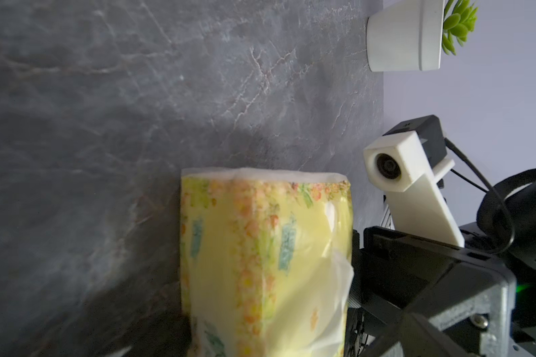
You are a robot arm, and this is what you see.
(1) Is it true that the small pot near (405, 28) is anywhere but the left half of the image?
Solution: Yes
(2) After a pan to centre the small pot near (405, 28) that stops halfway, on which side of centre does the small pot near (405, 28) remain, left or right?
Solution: Right
